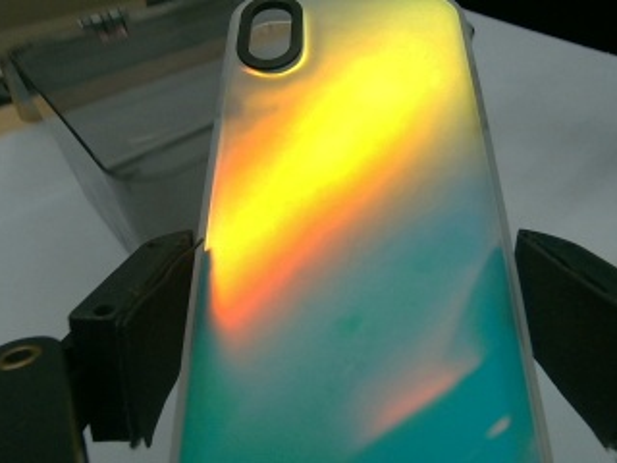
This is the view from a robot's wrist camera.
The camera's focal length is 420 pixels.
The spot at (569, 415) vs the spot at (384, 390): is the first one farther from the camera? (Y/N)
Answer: Y
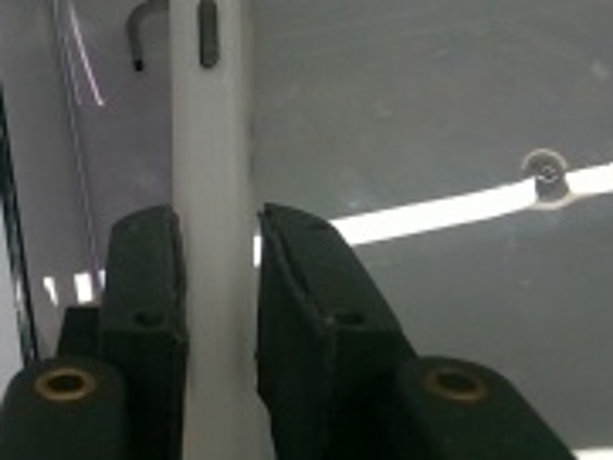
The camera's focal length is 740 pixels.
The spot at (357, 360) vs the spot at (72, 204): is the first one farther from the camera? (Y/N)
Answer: N
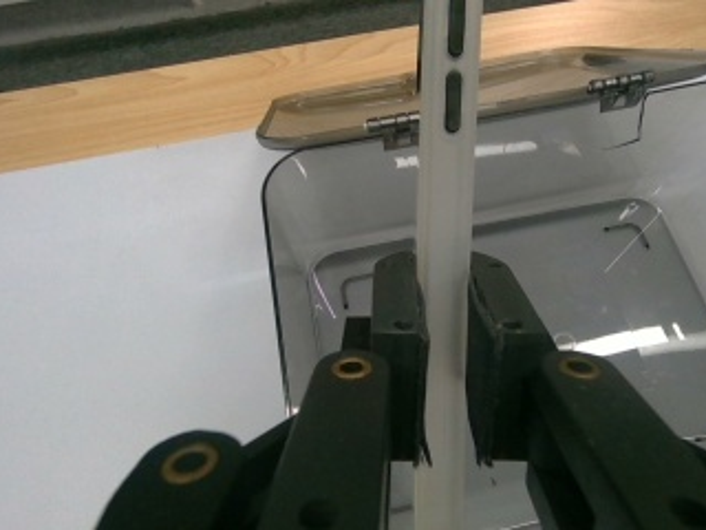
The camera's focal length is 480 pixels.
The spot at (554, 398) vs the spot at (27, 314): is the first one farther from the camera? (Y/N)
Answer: N
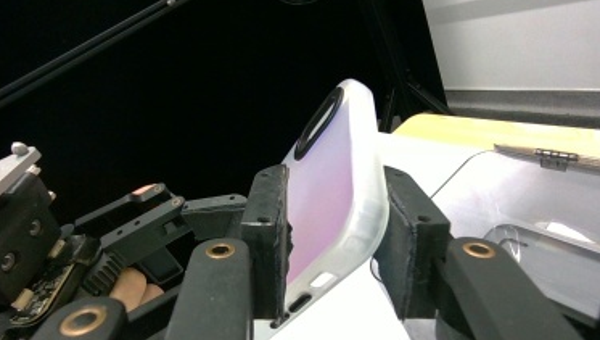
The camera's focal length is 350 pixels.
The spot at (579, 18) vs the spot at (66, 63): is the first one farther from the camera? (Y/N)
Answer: Y
